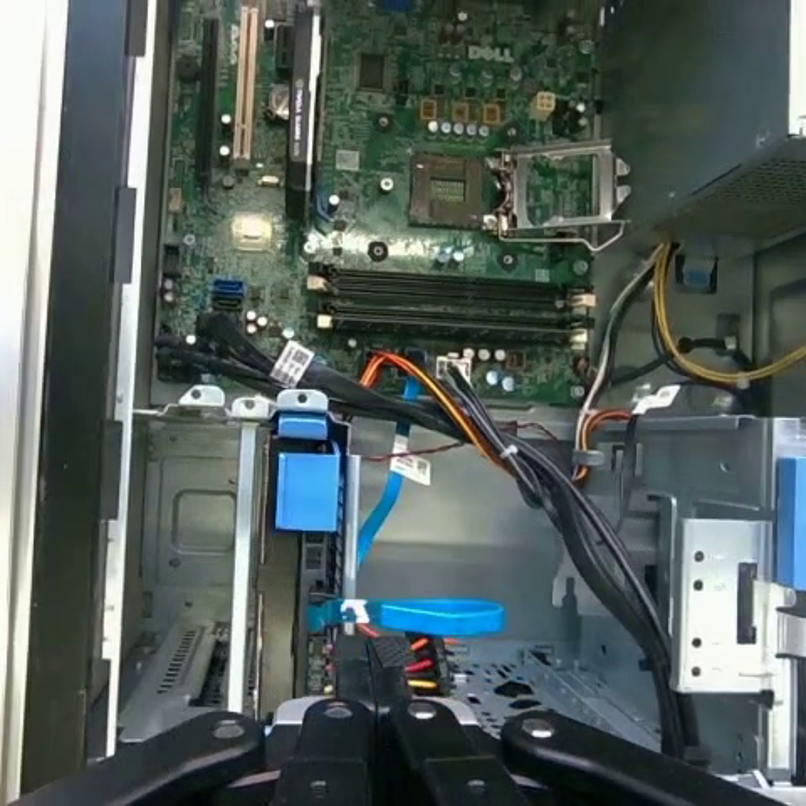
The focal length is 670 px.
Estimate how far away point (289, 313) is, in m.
0.37
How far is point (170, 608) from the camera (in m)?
0.37
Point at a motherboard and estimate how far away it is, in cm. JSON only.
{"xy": [393, 175], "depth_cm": 37.9}
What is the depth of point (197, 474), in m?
0.38
